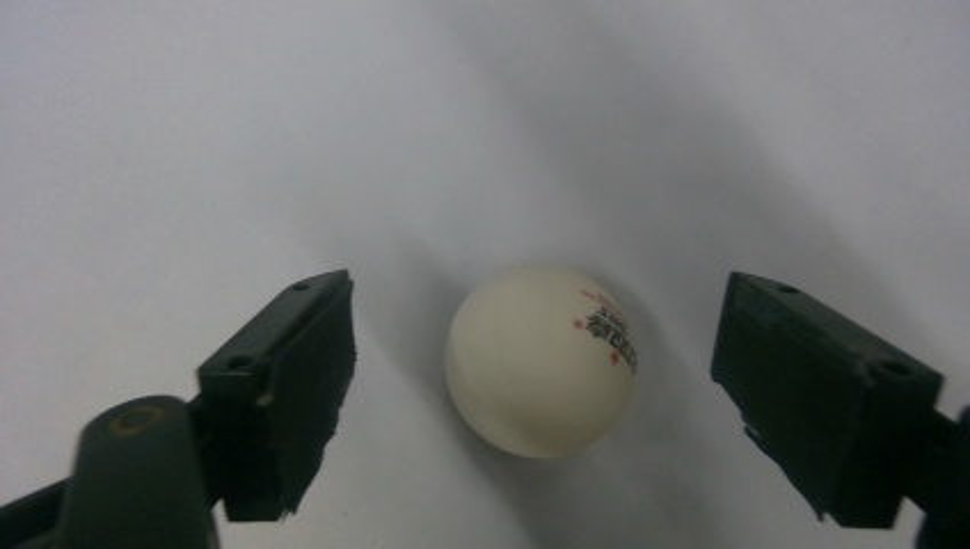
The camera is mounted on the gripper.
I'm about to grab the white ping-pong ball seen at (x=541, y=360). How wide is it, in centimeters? 3.8
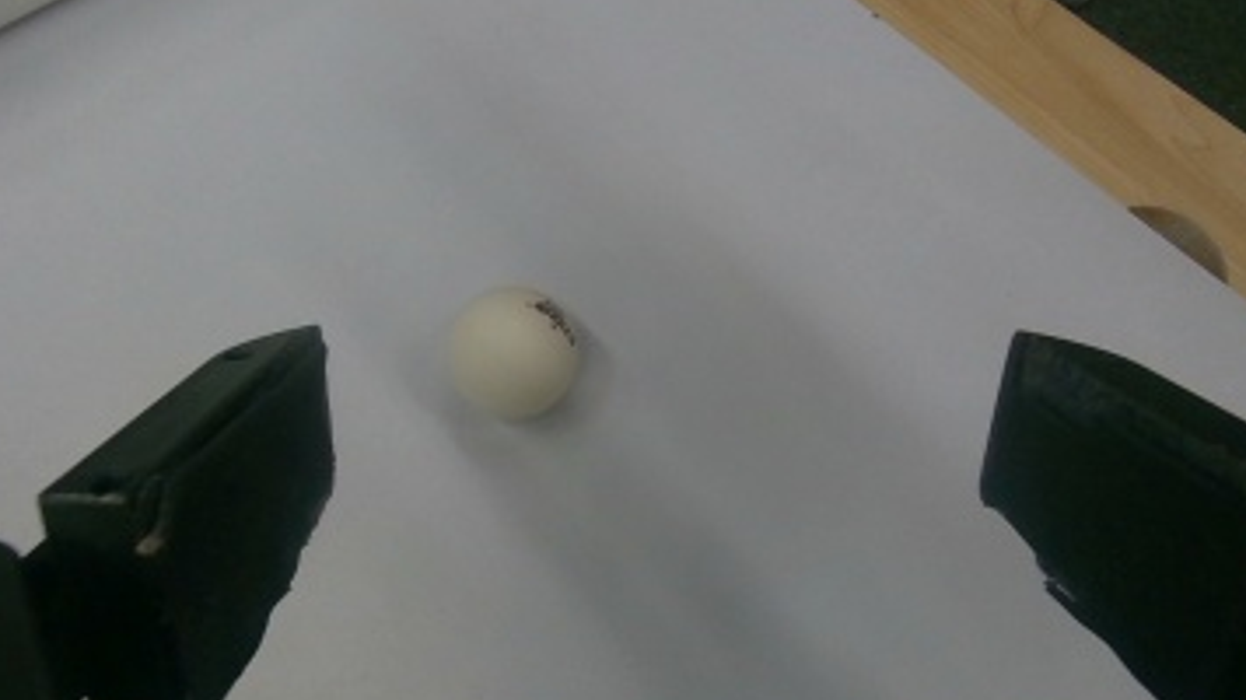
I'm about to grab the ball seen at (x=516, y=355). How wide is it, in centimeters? 3.9
